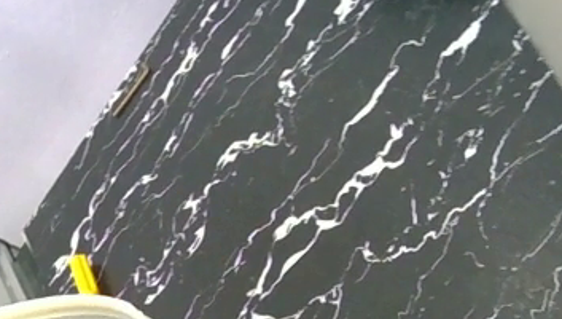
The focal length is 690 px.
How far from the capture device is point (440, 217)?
398 millimetres

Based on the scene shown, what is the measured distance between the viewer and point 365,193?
44.2cm

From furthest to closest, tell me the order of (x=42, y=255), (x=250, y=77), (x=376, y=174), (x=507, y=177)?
(x=42, y=255), (x=250, y=77), (x=376, y=174), (x=507, y=177)

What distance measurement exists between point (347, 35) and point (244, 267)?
187 mm

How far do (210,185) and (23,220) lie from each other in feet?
1.06

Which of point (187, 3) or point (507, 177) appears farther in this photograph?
point (187, 3)

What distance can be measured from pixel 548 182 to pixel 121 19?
52.6 cm

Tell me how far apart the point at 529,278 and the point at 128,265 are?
1.102 feet

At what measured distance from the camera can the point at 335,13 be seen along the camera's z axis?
0.56 m

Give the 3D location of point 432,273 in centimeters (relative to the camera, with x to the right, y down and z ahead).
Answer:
(8.1, 6.2, 38.3)

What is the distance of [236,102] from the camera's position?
58.5cm

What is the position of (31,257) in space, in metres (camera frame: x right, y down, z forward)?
(-0.264, 0.102, 0.696)

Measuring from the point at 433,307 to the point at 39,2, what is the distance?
1.742 feet

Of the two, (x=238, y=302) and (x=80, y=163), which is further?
(x=80, y=163)

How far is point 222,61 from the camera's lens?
63.2 cm

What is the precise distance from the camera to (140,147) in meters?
0.65

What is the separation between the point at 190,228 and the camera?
541 millimetres

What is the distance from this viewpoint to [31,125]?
74.5 centimetres

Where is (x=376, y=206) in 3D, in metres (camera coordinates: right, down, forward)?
(0.057, 0.030, 0.432)

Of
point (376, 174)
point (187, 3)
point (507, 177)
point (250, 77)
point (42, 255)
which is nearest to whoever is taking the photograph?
point (507, 177)

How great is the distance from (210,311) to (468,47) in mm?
239

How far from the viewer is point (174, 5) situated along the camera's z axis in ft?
2.48
